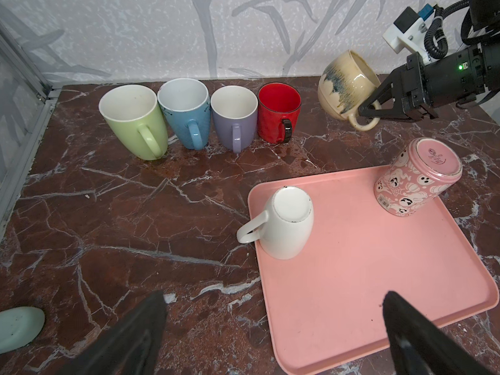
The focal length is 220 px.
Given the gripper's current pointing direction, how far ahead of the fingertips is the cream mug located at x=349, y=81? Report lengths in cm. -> 31.8 centimeters
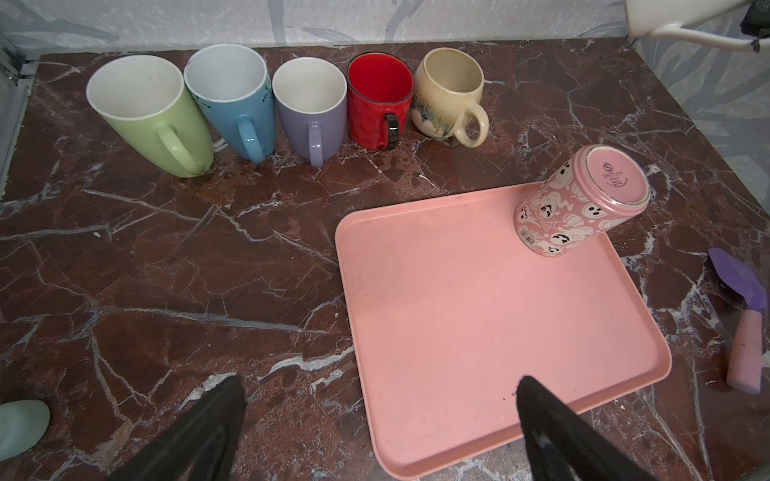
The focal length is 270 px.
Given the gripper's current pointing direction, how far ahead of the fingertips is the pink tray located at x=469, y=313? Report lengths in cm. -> 19.2 centimeters
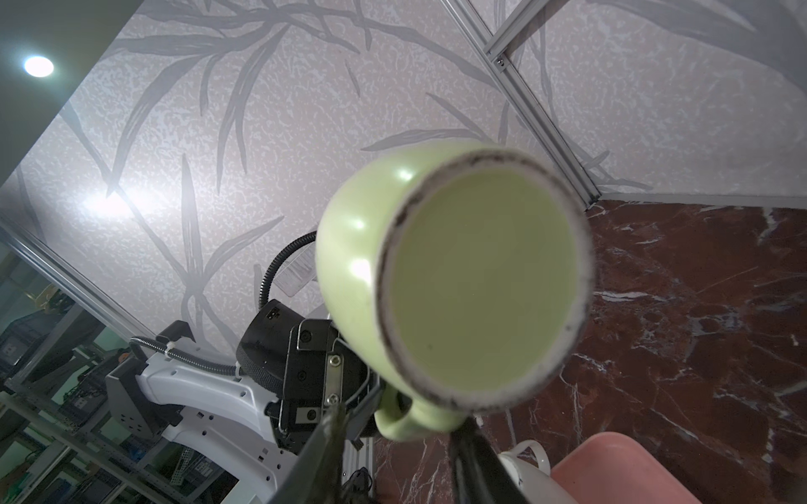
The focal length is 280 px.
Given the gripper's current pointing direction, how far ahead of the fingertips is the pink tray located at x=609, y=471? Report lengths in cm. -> 10.7 centimeters
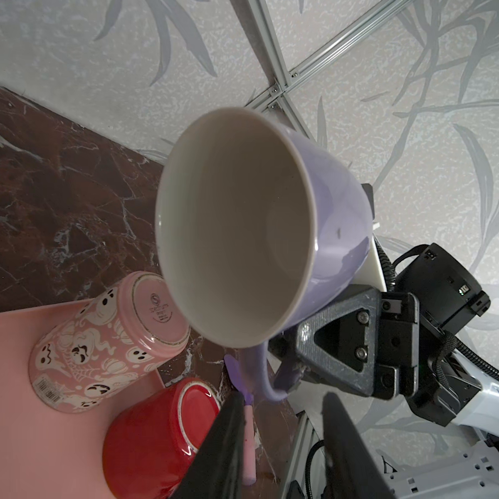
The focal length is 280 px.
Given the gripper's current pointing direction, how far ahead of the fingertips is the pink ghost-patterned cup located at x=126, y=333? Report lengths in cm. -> 11.5 centimeters
